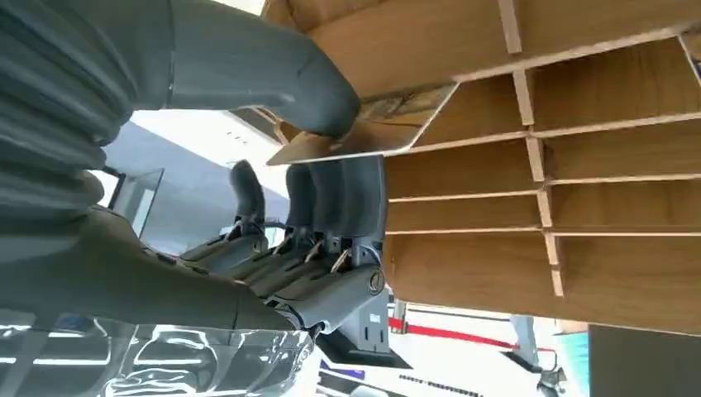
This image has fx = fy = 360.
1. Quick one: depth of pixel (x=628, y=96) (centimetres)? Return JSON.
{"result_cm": 10.4}
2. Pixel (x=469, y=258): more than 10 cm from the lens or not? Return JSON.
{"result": true}
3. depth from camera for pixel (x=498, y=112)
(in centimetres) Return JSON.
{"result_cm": 12.6}
